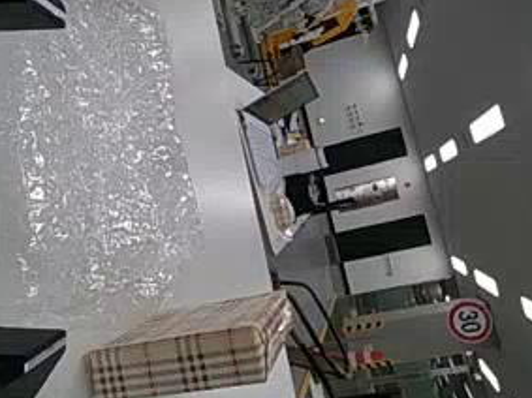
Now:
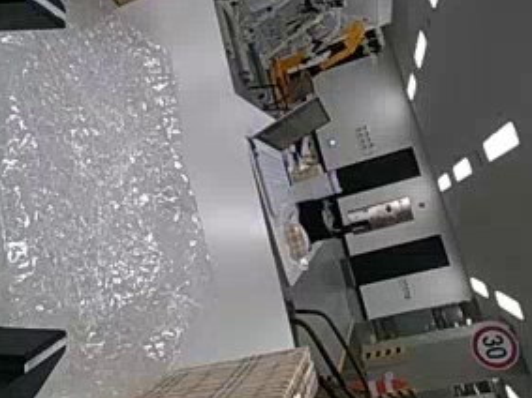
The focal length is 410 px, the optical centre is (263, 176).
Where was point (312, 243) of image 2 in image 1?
[297, 216]
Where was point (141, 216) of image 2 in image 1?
[137, 170]
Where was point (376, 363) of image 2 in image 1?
[357, 335]
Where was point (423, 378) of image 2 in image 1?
[401, 350]
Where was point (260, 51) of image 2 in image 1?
[251, 25]
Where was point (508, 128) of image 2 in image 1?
[494, 111]
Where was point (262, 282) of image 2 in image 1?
[247, 244]
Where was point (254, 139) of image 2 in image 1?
[243, 112]
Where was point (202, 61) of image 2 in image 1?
[194, 30]
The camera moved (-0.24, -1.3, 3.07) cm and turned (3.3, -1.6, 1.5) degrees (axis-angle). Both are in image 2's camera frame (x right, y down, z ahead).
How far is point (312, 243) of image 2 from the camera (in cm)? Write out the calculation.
Match in image 1: (297, 216)
Lens distortion: small
With the camera's turn undone = (297, 216) rotated by (-3.3, 1.6, -1.5) degrees = (310, 239)
Parallax in y = 239 − 243 = -4 px, too small to triangulate
Depth by eye ≈ 166.9 cm
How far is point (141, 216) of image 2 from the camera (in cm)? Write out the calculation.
Match in image 1: (137, 170)
Lens distortion: small
With the camera's turn undone = (137, 170) rotated by (-3.3, 1.6, -1.5) degrees = (150, 197)
Parallax in y = 197 − 216 = -19 px
Pixels from centre = 197 − 176 = 21 px
Depth = (focal length × move down − pixels from centre × move ahead) ÷ parallax = (410 × (-1.3) − 21 × 3.07) ÷ (-19) = (-533 − 64.47) ÷ (-19) = -597.47 ÷ (-19) = 31.4 cm
